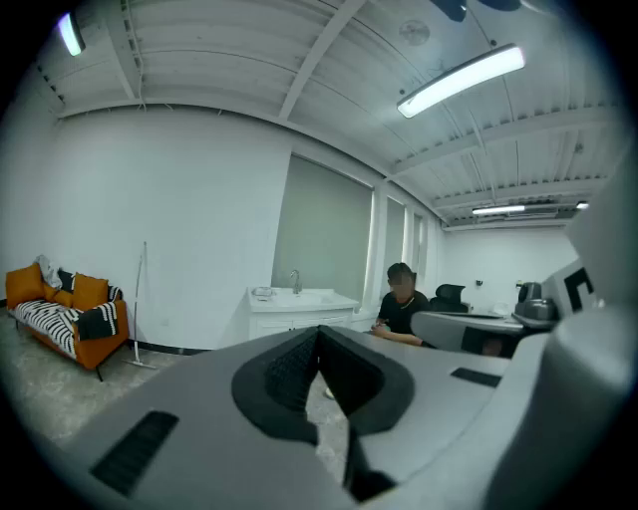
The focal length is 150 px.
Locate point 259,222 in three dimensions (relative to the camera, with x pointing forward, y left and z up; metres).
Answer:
(1.447, 0.605, 0.324)

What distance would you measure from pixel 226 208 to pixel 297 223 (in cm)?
83.0

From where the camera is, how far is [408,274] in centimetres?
101.4

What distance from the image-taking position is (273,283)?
170.7cm

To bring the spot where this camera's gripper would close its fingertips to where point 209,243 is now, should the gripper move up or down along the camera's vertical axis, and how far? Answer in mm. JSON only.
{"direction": "up", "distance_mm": 156}

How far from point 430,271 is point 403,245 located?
1.333 m

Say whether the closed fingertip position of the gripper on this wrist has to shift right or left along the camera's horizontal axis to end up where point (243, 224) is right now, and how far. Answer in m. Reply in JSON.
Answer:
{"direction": "left", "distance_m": 0.750}

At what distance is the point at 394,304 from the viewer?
1.159m

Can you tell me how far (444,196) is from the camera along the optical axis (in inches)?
109.74

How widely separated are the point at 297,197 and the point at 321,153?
0.691 m

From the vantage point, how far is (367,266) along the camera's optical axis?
2.432m

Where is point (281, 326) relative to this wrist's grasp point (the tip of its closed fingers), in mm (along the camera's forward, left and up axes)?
(987, 305, -509)

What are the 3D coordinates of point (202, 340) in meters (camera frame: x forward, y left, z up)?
(1.158, 1.162, -0.855)

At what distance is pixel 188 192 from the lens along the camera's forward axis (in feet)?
3.588

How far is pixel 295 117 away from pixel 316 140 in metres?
0.444

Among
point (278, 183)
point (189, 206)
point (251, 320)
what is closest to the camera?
point (251, 320)

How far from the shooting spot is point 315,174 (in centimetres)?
193.3

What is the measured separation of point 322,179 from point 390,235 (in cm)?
162.4

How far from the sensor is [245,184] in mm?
1360

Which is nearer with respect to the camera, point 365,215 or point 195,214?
point 195,214

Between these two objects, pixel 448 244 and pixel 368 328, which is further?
pixel 448 244

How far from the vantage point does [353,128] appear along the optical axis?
1577mm

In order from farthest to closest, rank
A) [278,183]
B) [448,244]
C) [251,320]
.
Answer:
[448,244] → [278,183] → [251,320]

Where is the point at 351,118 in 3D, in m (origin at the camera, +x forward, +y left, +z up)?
(1.407, -0.378, 1.628)

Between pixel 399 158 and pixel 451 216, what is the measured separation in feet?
10.293

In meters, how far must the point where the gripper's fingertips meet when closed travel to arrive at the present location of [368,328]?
2.542

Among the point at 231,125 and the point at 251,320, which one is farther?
the point at 231,125
